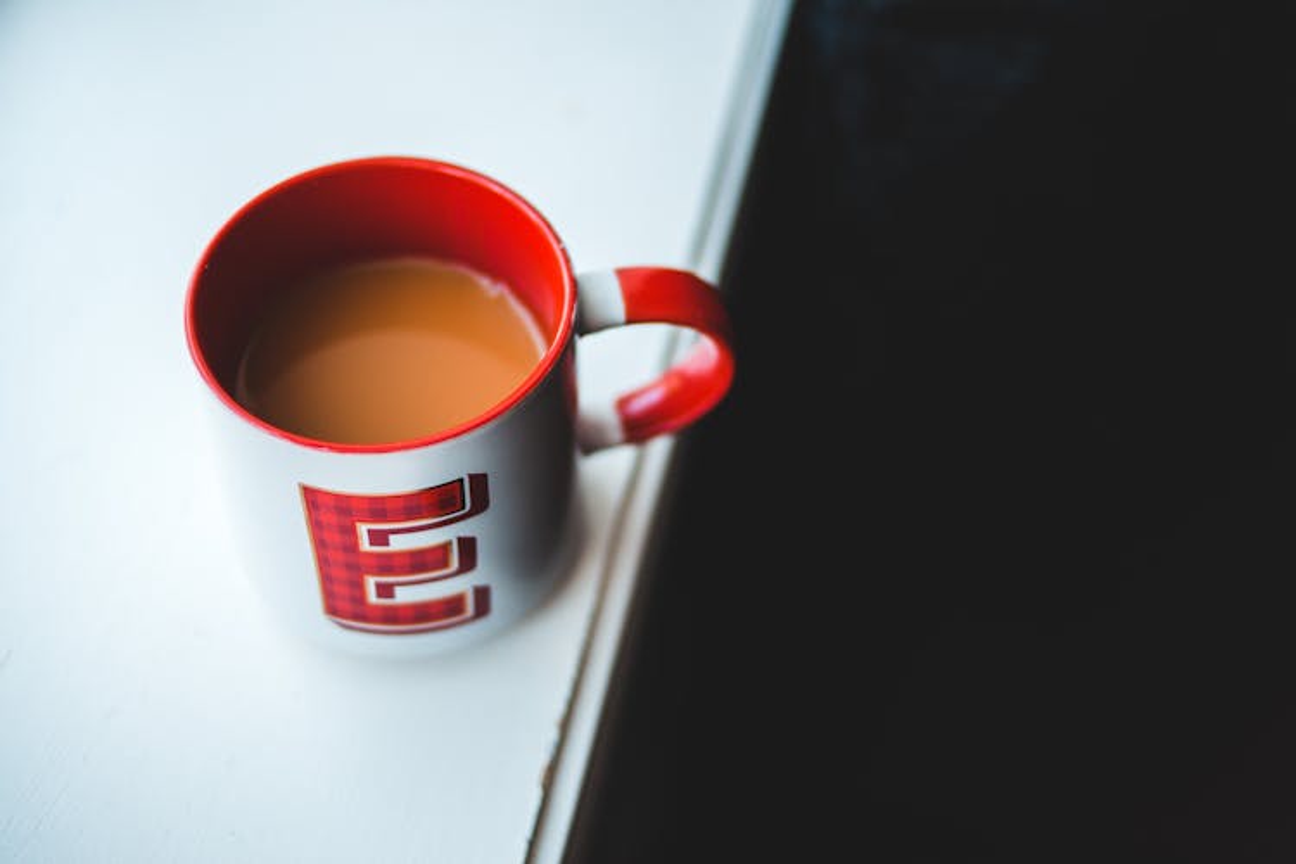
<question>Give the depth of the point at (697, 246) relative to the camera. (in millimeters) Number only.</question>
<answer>499</answer>
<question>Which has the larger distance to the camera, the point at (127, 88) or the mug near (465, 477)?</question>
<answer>point at (127, 88)</answer>
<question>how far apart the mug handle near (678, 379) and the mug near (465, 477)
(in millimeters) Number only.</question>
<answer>77</answer>
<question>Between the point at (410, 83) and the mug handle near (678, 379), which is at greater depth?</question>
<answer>point at (410, 83)</answer>
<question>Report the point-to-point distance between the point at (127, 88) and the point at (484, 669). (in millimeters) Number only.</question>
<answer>209</answer>
